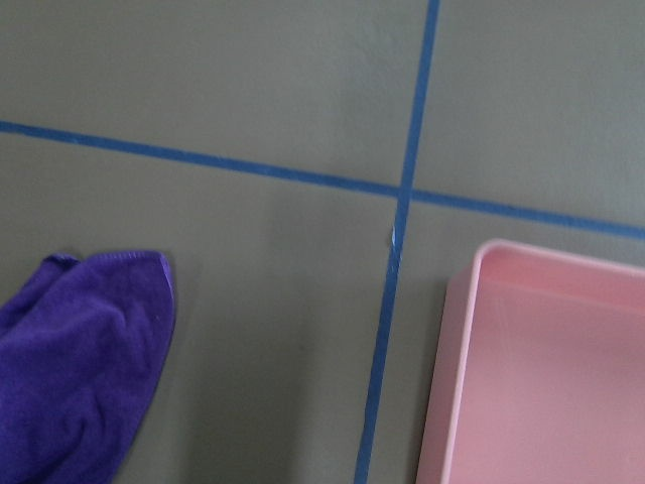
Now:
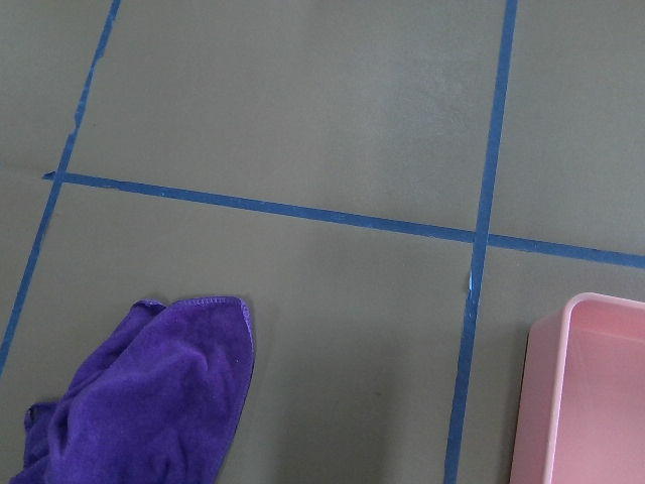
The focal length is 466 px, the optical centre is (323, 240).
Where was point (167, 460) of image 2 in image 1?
[83, 420]
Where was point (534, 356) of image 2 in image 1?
[449, 306]
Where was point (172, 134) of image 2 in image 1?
[85, 77]
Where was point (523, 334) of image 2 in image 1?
[442, 287]
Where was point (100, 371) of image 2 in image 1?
[6, 330]
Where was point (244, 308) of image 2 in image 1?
[164, 262]
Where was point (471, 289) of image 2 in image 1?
[394, 244]
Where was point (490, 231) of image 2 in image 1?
[414, 186]
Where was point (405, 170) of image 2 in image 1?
[333, 124]
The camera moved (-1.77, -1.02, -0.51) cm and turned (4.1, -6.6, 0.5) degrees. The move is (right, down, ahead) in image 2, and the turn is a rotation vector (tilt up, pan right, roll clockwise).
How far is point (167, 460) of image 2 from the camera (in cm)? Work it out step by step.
Same point in image 1: (83, 420)
Lens distortion: small
Without the rotation = (83, 420) rotated by (-4.1, 6.6, -0.5) degrees = (143, 451)
Parallax in x = 143 − 167 = -24 px
Pixels from centre = 143 − 323 = -180 px
Depth = (focal length × move right − pixels from centre × move ahead) ÷ parallax = (466 × (-1.77) − (-180) × (-0.51)) ÷ (-24) = (-824.82 − 91.8) ÷ (-24) = -916.62 ÷ (-24) = 38.2 cm
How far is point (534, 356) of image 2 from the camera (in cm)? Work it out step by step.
Same point in image 1: (449, 306)
Lens distortion: small
Without the rotation = (449, 306) rotated by (-4.1, 6.6, -0.5) degrees = (512, 342)
Parallax in x = 512 − 534 = -22 px
Pixels from centre = 512 − 323 = 189 px
Depth = (focal length × move right − pixels from centre × move ahead) ÷ parallax = (466 × (-1.77) − 189 × (-0.51)) ÷ (-22) = (-824.82 − (-96.39)) ÷ (-22) = -728.43 ÷ (-22) = 33.1 cm
